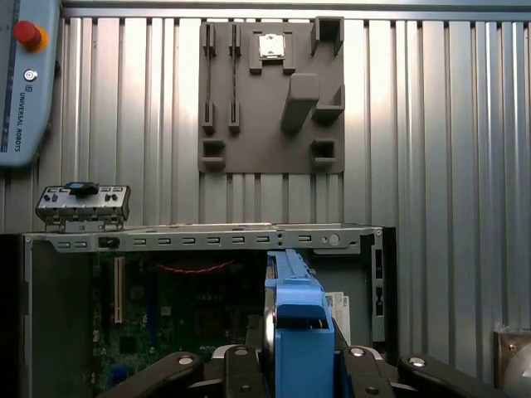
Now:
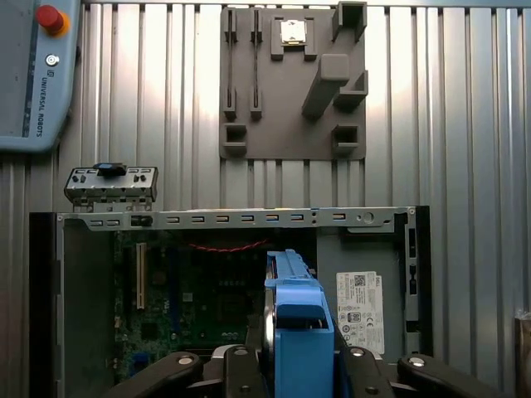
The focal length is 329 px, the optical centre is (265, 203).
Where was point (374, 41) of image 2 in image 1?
[353, 55]
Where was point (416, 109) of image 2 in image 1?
[395, 123]
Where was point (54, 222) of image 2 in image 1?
[22, 243]
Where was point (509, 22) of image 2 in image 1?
[488, 36]
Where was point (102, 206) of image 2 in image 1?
[74, 225]
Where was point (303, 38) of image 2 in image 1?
[281, 52]
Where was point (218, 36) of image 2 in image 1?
[198, 49]
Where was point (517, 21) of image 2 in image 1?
[496, 35]
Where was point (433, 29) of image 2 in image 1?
[412, 42]
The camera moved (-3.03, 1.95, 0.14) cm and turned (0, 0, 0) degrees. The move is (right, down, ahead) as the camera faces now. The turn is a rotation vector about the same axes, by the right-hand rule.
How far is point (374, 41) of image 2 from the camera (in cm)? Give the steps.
In image 1: (353, 55)
Lens distortion: small
With the camera's turn undone = (353, 55) rotated by (0, 0, 0) degrees = (353, 55)
Parallax in x = 353 - 374 = -21 px
Pixels from centre = 353 - 265 = 88 px
Depth = (focal length * move right - pixels from centre * move ahead) / parallax = (329 * (-3.03) - 88 * 0.14) / (-21) = (-996.87 - 12.32) / (-21) = -1009.19 / (-21) = 48.1 cm
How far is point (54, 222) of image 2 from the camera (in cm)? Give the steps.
In image 1: (22, 243)
Lens distortion: small
With the camera's turn undone = (22, 243) rotated by (0, 0, 0) degrees = (22, 243)
Parallax in x = 22 - 54 = -32 px
Pixels from centre = 22 - 265 = -243 px
Depth = (focal length * move right - pixels from centre * move ahead) / parallax = (329 * (-3.03) - (-243) * 0.14) / (-32) = (-996.87 - (-34.02)) / (-32) = -962.85 / (-32) = 30.1 cm
